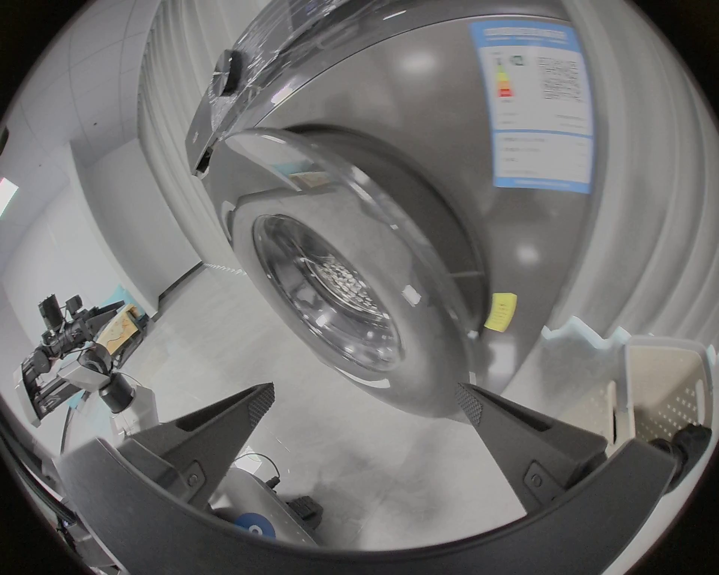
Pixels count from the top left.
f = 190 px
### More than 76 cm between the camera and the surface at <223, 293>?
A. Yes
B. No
A.

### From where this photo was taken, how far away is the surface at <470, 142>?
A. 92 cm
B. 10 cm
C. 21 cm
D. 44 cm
B.

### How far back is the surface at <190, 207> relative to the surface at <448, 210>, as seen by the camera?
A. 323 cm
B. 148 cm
B.

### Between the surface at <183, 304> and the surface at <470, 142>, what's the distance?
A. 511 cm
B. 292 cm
B.

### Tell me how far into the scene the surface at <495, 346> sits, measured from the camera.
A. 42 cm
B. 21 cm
B.

